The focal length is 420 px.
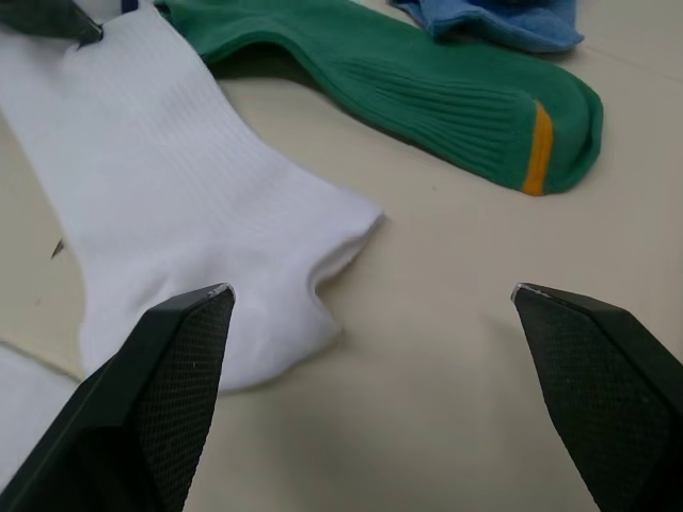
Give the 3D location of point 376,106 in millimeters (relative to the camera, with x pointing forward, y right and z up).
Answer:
(176, 15, 62)

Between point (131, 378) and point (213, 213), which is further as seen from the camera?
point (213, 213)

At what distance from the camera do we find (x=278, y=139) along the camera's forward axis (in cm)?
17.5

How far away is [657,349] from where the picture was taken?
0.216 ft

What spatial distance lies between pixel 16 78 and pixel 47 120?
0.04 m

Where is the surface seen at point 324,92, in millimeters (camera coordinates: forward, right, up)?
(191, -7, 73)

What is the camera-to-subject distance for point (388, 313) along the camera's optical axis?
0.14 meters

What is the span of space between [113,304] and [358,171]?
0.10 meters

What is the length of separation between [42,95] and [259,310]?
14.9cm

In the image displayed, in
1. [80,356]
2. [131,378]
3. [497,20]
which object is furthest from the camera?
[497,20]

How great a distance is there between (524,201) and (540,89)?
0.06m

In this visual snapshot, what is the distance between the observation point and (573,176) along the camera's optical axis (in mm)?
165

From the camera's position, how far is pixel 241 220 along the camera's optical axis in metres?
0.15

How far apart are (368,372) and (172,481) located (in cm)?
6.9

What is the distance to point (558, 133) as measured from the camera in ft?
0.54

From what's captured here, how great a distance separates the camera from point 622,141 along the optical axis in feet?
0.60

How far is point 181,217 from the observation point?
0.15 metres

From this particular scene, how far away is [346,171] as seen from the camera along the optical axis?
0.17 meters

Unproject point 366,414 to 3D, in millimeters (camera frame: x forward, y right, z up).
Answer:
(119, 7, -46)

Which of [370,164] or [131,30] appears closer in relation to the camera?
[370,164]

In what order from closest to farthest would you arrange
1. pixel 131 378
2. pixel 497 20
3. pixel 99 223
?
pixel 131 378, pixel 99 223, pixel 497 20

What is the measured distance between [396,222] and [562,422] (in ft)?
0.29

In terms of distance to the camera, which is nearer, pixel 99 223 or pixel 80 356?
pixel 80 356
